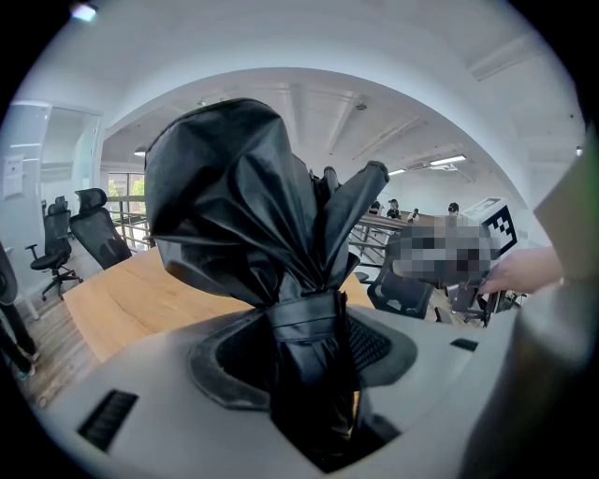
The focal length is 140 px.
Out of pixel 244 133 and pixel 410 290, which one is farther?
pixel 410 290

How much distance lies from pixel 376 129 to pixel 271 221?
15.813ft

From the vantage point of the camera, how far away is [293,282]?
8.9 centimetres

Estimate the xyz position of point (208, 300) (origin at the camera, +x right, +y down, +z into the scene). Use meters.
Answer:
(-0.255, 0.176, 0.335)

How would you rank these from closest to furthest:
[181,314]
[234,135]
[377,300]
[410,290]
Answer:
1. [234,135]
2. [181,314]
3. [410,290]
4. [377,300]

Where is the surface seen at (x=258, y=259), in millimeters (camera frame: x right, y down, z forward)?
(-28, 15, 93)

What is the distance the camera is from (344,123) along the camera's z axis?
10.538 feet

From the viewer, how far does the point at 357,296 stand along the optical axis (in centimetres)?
46.6

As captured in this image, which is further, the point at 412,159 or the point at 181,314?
the point at 412,159

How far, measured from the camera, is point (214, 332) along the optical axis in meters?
0.060

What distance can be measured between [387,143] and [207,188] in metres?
5.351

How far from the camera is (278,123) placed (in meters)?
0.077

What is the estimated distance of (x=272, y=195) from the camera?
0.085 meters

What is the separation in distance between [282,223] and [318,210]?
27 mm

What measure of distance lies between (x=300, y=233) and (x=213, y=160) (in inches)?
2.87

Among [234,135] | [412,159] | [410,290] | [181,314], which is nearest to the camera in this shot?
[234,135]

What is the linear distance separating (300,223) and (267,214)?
22mm

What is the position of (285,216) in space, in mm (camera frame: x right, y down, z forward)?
(-9, -13, 87)

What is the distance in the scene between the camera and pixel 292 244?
89 millimetres

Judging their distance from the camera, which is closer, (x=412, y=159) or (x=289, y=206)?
(x=289, y=206)

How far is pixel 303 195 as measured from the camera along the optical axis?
0.093 metres

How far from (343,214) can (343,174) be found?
613.4 cm

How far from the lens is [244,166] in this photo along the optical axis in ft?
0.260
